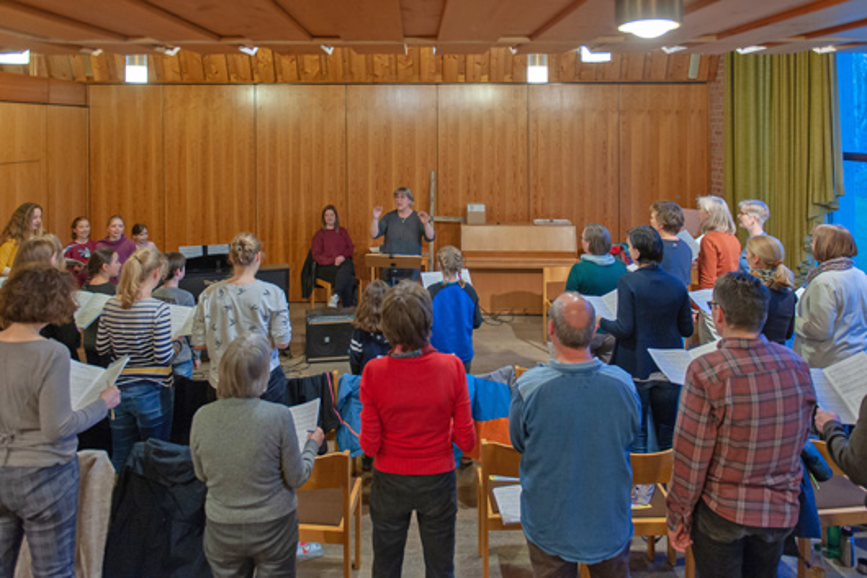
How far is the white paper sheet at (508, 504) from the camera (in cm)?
365.1
